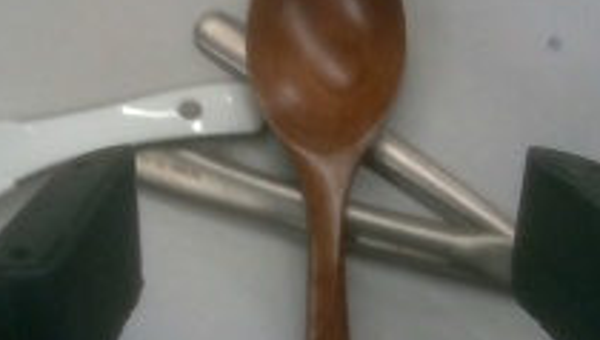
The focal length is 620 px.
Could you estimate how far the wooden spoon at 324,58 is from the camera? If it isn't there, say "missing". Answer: 15.2 cm
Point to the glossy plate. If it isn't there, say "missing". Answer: missing
